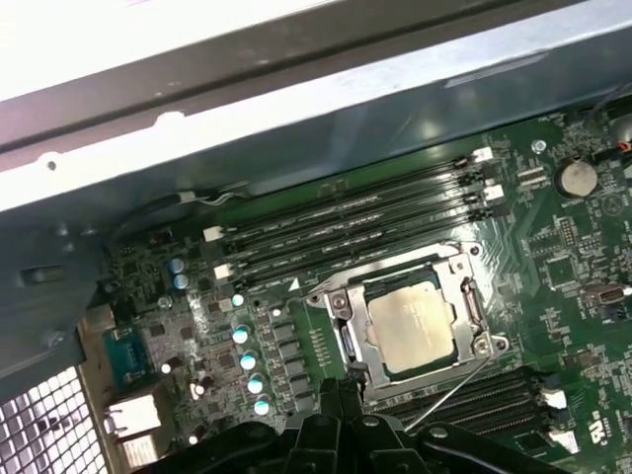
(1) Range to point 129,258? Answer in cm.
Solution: 22.2 cm
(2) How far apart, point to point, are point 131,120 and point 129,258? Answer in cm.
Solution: 17.1 cm
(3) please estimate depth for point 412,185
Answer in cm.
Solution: 22.1 cm
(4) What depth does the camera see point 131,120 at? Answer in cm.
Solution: 7.1 cm
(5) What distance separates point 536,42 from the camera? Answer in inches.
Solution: 2.8 in
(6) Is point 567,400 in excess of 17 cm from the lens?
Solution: Yes
